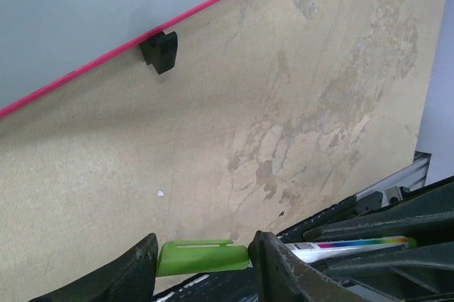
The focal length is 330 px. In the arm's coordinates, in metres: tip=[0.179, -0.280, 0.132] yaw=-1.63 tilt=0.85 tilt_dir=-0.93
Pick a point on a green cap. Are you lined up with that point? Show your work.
Green cap: pixel (188, 257)
Where the gripper would land if it went straight down: (213, 239)
Offset right in the picture: about -0.015 m
Offset up in the picture: about -0.003 m
Picture right, in the arm's axes = (cos(yaw), sin(yaw)) = (cos(-1.63), sin(-1.63)) = (-0.059, -0.998)
Picture up, in the arm's axes = (-sin(yaw), cos(yaw)) = (0.998, -0.059)
Move = offset right * picture right + offset up * picture up = -0.015 * (-0.059, -0.998) + (-0.003) * (0.998, -0.059) = (-0.002, 0.015) m
Target = tip + move = (0.179, -0.280) + (-0.002, 0.015) = (0.177, -0.265) m
Distance to move = sqrt((-0.002)^2 + 0.015^2) = 0.015 m
Lined up (within 0.02 m)? 0.015 < 0.02, so yes
